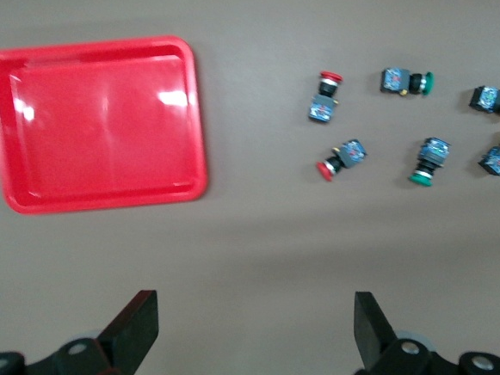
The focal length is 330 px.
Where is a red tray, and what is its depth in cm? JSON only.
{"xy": [100, 117], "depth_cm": 55.7}
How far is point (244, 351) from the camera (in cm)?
60.4
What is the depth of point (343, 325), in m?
0.602
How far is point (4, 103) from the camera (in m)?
0.536
